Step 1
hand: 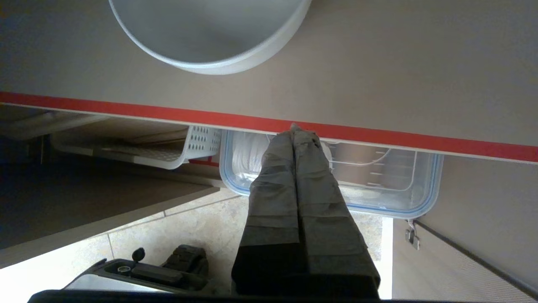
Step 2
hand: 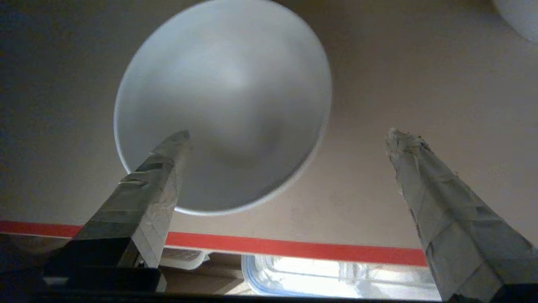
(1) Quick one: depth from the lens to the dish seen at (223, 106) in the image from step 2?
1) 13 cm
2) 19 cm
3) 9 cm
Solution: 2
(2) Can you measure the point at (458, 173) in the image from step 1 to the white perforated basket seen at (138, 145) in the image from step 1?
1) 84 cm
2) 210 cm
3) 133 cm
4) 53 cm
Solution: 4
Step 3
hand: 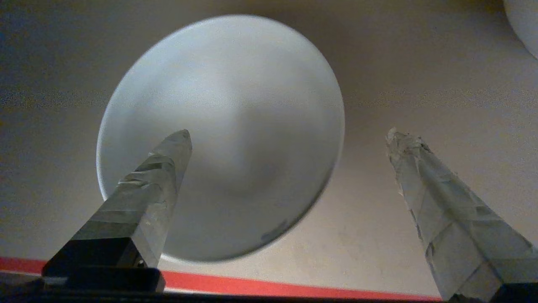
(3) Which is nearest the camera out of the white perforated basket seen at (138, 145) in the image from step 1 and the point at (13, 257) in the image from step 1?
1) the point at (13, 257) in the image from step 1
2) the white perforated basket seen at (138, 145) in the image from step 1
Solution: 1
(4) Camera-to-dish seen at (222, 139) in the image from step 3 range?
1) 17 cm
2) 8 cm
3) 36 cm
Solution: 1
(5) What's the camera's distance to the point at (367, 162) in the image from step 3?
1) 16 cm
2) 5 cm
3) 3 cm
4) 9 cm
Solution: 1
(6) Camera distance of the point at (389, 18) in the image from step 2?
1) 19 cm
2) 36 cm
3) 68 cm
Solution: 1
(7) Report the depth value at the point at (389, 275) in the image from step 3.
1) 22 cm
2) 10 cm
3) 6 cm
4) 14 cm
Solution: 4
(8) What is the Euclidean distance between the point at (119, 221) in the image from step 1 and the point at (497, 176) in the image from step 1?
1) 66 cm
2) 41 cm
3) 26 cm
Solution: 2
